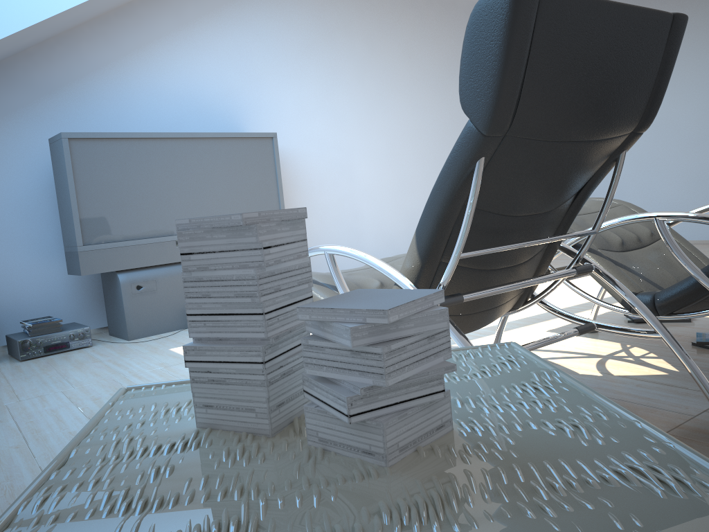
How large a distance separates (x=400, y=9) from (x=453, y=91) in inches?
41.3

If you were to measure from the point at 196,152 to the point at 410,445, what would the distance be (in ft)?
14.0

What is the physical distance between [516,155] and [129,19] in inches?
165

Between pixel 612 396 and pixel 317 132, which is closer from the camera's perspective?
pixel 612 396

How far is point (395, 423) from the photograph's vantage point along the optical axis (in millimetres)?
683

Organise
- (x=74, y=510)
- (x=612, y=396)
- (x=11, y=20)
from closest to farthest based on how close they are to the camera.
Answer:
1. (x=74, y=510)
2. (x=612, y=396)
3. (x=11, y=20)

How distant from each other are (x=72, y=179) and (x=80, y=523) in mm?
3891

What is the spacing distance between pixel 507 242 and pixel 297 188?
159 inches

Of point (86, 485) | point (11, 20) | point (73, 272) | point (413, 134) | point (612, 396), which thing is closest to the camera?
point (86, 485)

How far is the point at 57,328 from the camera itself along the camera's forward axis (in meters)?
4.06

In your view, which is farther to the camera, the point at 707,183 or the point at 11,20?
the point at 707,183

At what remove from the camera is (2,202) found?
14.2ft

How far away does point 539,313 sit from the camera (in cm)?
388

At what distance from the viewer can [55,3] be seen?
3.86 m

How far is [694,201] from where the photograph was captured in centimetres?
671

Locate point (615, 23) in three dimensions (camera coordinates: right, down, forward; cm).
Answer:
(66, -61, 155)

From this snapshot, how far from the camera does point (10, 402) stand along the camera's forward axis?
2997 millimetres

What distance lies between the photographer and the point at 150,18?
488 centimetres

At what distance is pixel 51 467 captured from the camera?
2.49 feet

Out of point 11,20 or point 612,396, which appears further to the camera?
point 11,20

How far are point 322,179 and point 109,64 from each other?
2.07 meters

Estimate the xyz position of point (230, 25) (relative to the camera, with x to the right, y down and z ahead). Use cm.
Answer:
(-106, -207, 527)

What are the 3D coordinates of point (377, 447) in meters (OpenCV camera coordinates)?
(0.02, 0.20, 0.68)
